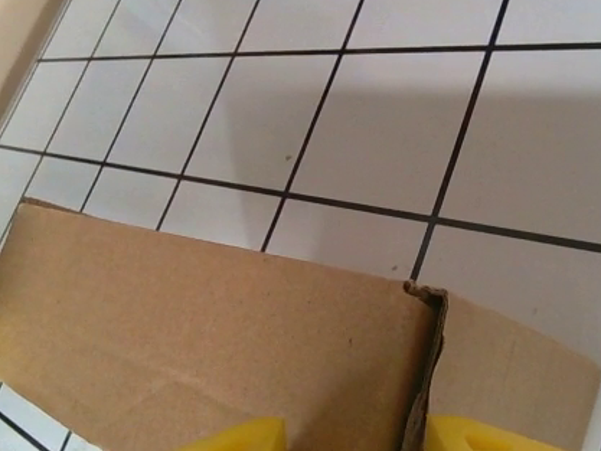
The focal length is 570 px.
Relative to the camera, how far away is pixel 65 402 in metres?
0.138

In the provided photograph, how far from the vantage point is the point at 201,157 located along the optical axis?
40.2 centimetres

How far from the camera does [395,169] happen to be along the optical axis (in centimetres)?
30.3

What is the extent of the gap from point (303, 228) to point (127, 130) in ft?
0.708

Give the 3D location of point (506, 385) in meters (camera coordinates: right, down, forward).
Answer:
(0.049, 0.038, 0.130)

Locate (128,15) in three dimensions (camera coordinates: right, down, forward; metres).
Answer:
(-0.158, -0.195, 0.543)

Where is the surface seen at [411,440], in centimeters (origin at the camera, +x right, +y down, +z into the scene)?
(1.8, 3.4, 8.9)

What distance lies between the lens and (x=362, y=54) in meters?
0.350

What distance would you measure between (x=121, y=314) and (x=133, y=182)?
31.8 cm

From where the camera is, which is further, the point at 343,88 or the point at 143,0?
the point at 143,0

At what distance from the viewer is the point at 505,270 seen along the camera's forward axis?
24.8 centimetres

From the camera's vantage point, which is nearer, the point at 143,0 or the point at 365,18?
the point at 365,18

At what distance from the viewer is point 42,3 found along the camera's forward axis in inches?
28.24

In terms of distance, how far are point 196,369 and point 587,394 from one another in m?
0.156

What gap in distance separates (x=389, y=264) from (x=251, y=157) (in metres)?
0.133

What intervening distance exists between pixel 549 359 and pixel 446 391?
0.072m

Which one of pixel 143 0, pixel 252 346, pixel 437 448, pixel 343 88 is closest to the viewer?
pixel 437 448

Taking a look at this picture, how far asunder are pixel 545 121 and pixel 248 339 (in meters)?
0.212

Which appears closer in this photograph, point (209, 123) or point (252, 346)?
point (252, 346)

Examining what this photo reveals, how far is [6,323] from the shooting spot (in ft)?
0.555

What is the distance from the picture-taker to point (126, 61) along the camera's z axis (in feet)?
1.686

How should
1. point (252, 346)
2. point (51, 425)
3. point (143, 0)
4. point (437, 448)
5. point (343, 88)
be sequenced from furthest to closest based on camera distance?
point (143, 0) > point (51, 425) > point (343, 88) > point (252, 346) > point (437, 448)

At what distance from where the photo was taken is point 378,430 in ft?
0.286
